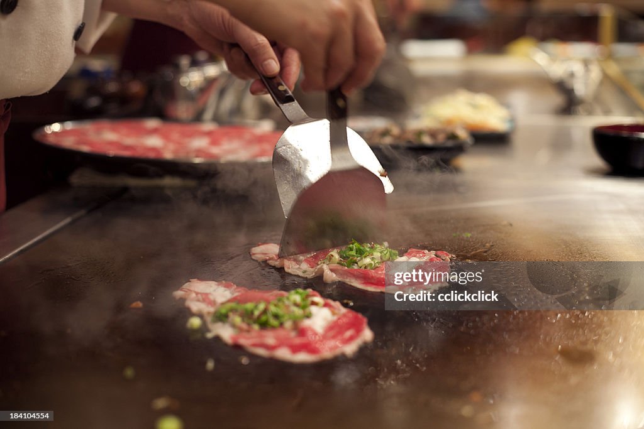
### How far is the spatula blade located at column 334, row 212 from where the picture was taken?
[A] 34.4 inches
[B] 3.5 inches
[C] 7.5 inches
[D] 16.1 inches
[A] 34.4 inches

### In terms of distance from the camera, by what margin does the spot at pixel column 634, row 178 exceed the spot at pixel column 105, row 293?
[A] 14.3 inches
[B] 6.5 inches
[A] 14.3 inches

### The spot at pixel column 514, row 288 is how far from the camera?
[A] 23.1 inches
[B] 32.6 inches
[B] 32.6 inches

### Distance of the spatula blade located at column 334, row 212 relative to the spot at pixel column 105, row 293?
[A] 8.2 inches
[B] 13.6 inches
[A] 8.2 inches

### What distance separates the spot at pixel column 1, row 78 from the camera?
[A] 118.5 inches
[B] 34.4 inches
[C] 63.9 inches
[B] 34.4 inches

